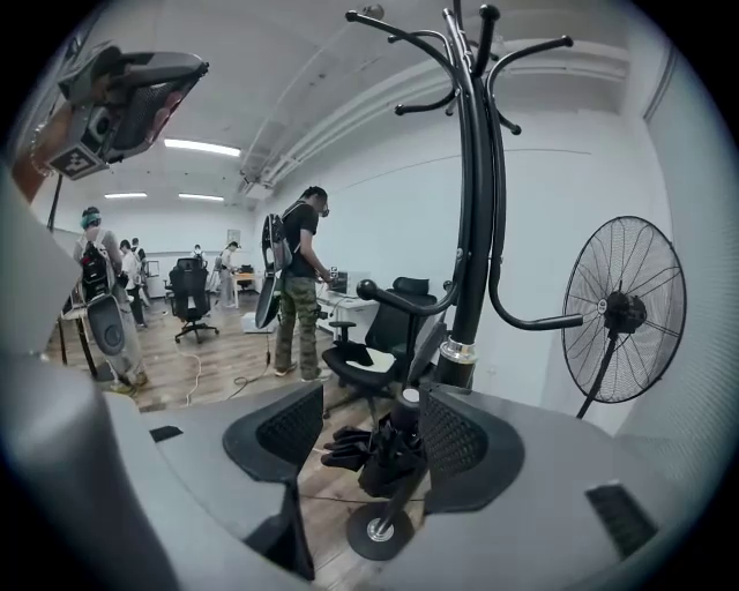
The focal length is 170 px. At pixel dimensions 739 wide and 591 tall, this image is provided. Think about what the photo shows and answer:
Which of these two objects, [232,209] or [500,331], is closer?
[500,331]

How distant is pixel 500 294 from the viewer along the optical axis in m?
1.103

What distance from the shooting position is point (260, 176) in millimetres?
2970

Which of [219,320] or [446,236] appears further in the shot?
[219,320]

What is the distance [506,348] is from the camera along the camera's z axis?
1089 mm

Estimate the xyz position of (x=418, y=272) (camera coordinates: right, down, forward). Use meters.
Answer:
(0.452, -0.235, 1.573)

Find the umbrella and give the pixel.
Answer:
(388,444)

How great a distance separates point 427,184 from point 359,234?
3.135ft

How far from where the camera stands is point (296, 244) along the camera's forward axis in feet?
3.977

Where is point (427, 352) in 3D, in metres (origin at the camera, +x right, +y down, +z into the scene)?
(0.107, 0.101, 0.304)

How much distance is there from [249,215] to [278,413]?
21.889ft

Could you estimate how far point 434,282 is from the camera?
147.2 cm

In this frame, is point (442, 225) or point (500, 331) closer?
point (500, 331)

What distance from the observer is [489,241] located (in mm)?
165

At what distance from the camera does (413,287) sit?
59.38 inches

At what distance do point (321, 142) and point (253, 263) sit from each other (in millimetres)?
5013

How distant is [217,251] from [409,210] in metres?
5.852

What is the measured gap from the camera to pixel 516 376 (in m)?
1.024
